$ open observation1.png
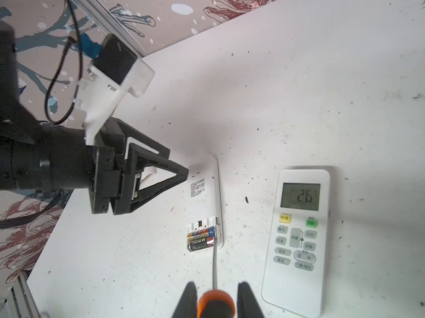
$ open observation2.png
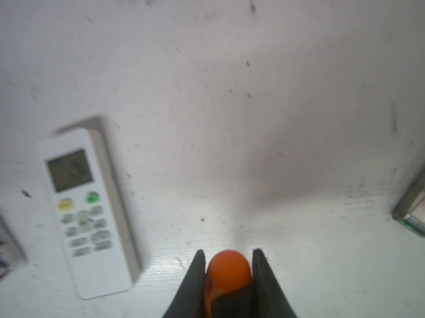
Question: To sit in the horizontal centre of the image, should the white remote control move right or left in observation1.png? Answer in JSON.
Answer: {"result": "left"}

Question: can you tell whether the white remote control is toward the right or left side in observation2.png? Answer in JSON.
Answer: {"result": "left"}

